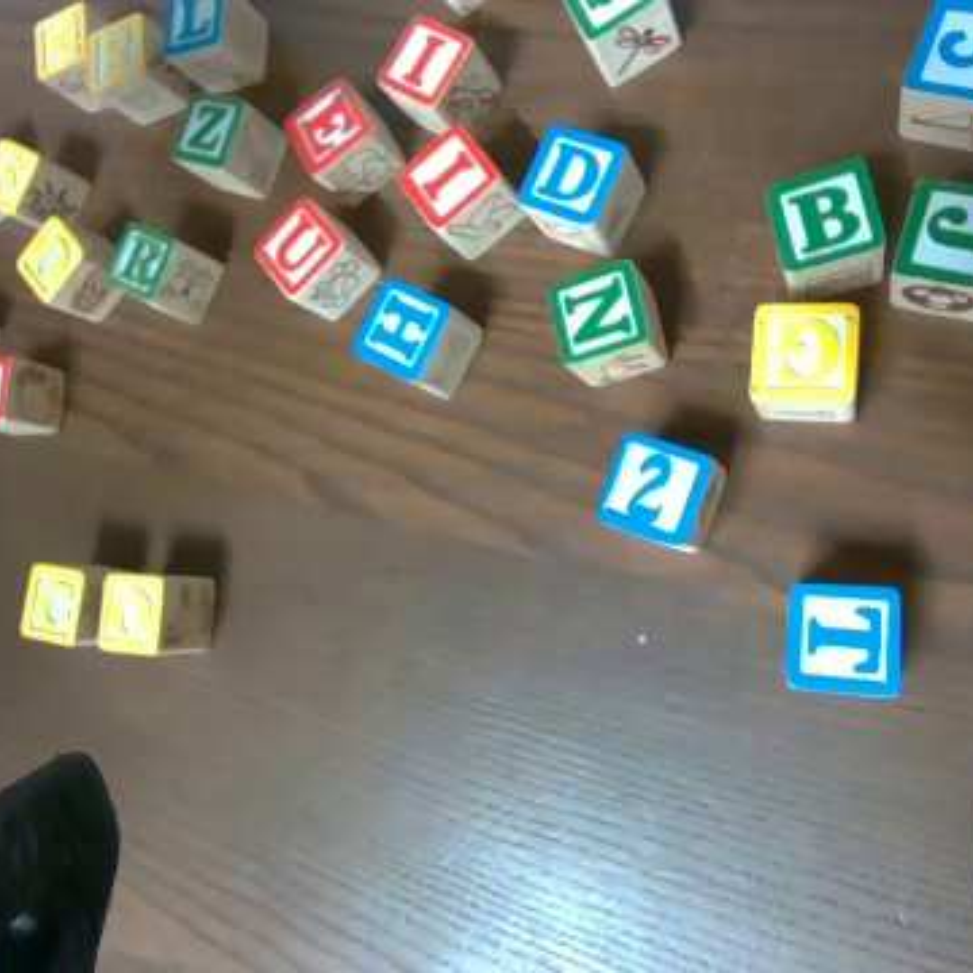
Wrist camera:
How far does the blue-faced cube at column 663, row 477 lie from the point of view of this shot, in inches? Roughly is fine. Digits only.
Answer:
11
With the gripper opened to 3 inches, will the blue-faced cube at column 663, row 477 fit between the fingers? (yes/no)
Answer:
Yes
So how far away from us is the blue-edged cube at column 844, row 617 in this picture, in inches? Roughly is fine. Digits only.
Answer:
10
Is the width of the blue-edged cube at column 844, row 617 above 2 inches? (yes/no)
Answer:
No
